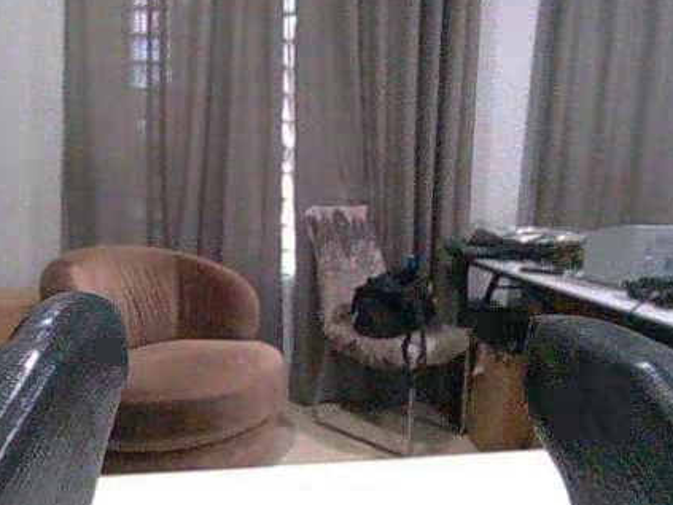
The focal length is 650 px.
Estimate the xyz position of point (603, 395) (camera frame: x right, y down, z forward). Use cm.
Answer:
(3.4, 1.8, 8.4)

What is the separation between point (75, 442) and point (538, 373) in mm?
68

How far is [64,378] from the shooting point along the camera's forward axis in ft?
0.24

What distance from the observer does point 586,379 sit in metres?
0.09

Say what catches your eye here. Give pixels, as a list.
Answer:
- brown armchair (163, 343)

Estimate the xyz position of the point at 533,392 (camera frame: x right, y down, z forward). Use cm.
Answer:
(3.1, 2.2, 10.3)

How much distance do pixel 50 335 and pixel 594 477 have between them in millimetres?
72

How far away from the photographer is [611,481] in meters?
0.08

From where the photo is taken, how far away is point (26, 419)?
0.07 m

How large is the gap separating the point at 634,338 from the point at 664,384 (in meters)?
0.01

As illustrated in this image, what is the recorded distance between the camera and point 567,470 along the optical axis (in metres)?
0.09

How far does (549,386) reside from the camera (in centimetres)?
9.8

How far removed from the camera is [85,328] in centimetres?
8.3

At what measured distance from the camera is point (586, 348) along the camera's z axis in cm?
8.9
